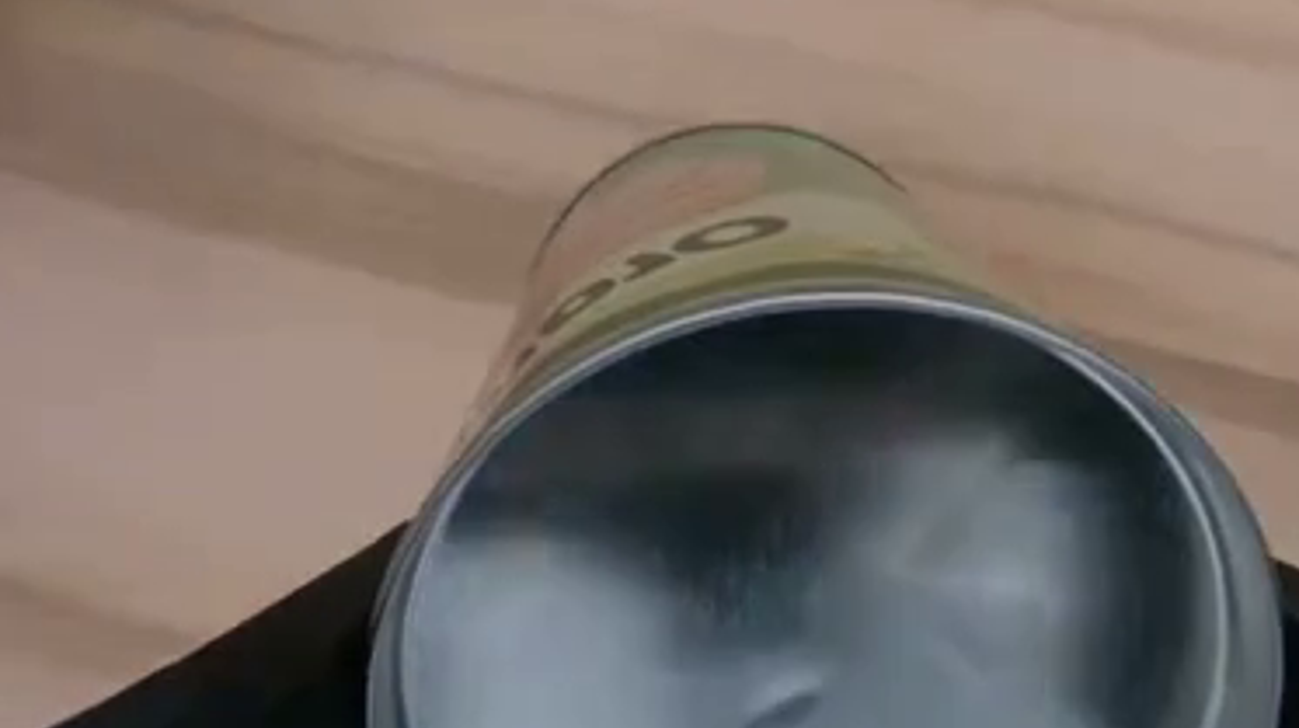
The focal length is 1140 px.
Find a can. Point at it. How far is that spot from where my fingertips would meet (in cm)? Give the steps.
Where the fingertips would meet: pixel (811, 564), depth ≈ 10.9 cm
Can: pixel (830, 660), depth ≈ 8.5 cm
Forward = object depth - fingertip depth = 8.5 - 10.9 = -2.4 cm
Right of the fingertips ≈ -0.1 cm
Down from the fingertips ≈ 0.3 cm
Total distance = sqrt(forward^2 + right^2 + down^2) = sqrt((-2.4)^2 + (-0.1)^2 + 0.3^2) = 2.4 cm
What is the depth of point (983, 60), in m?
0.251
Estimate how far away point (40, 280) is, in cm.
29.3
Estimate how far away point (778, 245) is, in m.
0.090
